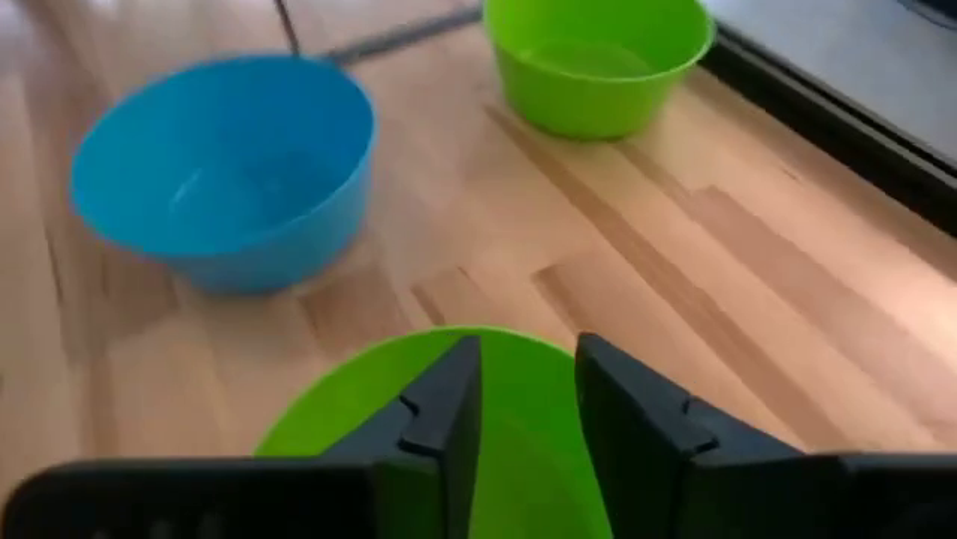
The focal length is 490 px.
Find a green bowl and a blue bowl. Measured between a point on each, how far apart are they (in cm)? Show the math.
Green bowl: pixel (595, 54), depth ~ 30.9 cm
Blue bowl: pixel (220, 163), depth ~ 24.8 cm
Difference across the image ~ 22.3 cm
Depth difference = 30.9 - 24.8 = 6.1 cm
Total distance = sqrt(difference across the image**2 + depth difference**2) = sqrt(22.3**2 + 6.1**2) = 23.1 cm
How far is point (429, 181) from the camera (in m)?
0.251
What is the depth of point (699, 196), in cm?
24.6
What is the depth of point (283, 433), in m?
0.135
